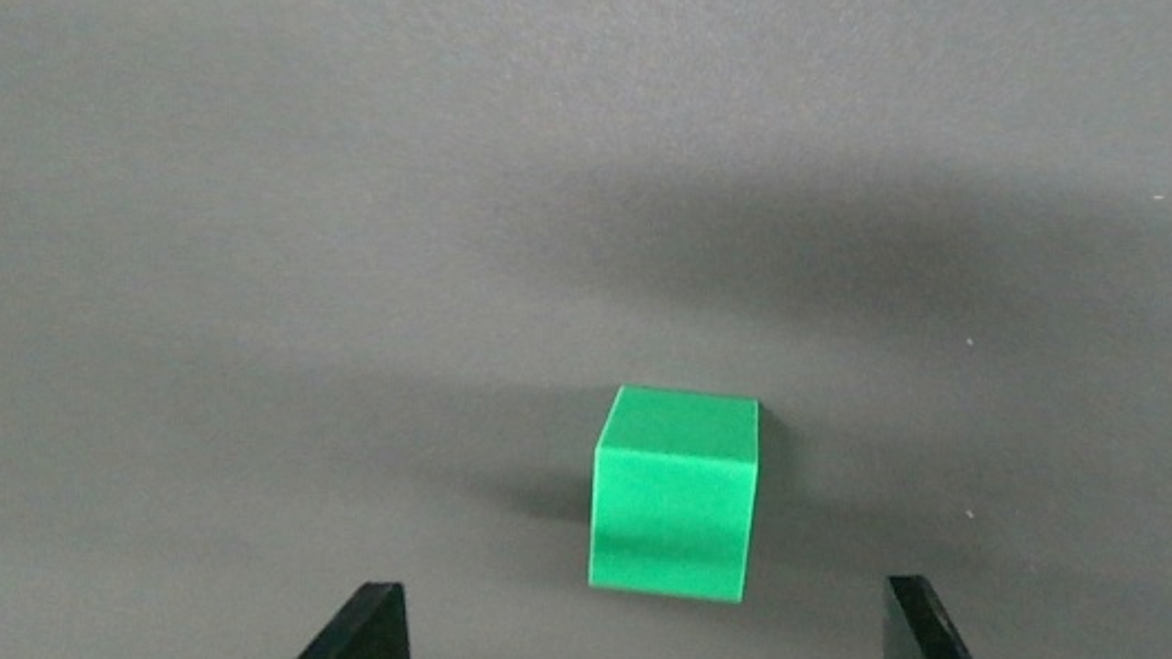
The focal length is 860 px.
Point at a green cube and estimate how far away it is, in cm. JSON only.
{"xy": [679, 455], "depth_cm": 18.0}
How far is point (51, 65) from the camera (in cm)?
19.5
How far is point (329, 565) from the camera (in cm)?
23.2
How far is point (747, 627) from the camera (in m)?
0.230
